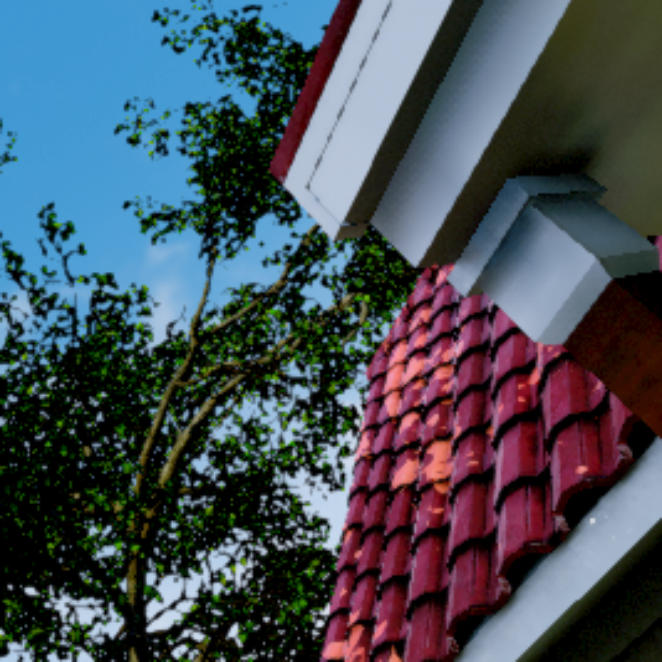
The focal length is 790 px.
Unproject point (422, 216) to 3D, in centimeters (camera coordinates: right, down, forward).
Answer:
(13, -18, 124)

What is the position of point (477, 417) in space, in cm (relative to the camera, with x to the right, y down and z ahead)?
(90, 51, 560)

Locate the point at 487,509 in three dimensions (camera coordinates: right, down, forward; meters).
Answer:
(0.83, 0.95, 4.96)

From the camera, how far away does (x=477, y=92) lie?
1125mm

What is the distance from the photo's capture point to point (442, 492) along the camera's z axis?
5.77 m

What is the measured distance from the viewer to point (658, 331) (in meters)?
1.15

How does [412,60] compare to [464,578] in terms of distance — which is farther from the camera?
[464,578]

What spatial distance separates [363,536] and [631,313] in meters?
6.01

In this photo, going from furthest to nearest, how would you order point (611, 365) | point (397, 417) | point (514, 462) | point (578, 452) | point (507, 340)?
point (397, 417), point (507, 340), point (514, 462), point (578, 452), point (611, 365)

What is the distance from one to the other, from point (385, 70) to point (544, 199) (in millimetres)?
306

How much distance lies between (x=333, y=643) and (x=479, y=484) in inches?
88.2

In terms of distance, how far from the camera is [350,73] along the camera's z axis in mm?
1207

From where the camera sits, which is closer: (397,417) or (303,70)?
(397,417)

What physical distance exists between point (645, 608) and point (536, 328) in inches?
142

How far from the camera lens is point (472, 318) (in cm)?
655

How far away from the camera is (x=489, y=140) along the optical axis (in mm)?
1126

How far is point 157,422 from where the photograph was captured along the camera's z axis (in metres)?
16.7

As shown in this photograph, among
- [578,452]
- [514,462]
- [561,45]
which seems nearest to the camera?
[561,45]

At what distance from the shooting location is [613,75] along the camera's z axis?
1189 mm

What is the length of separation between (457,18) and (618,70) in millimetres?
263

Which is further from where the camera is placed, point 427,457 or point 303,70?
point 303,70

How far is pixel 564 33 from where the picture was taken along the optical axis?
1043 mm

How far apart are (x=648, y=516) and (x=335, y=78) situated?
307 centimetres
